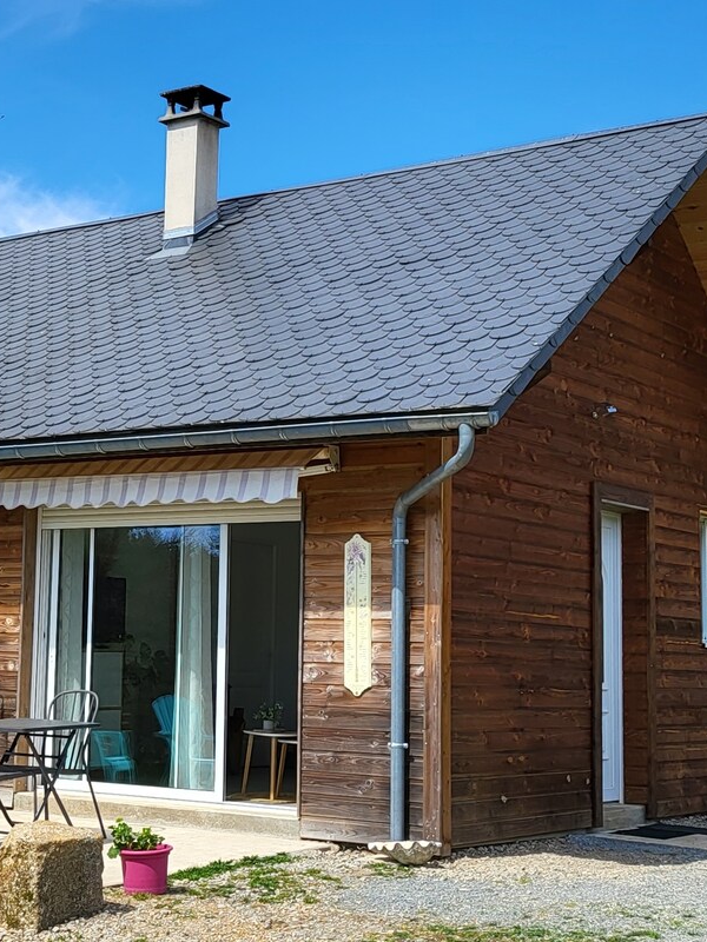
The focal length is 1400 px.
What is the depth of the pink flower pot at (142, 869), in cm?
689.8
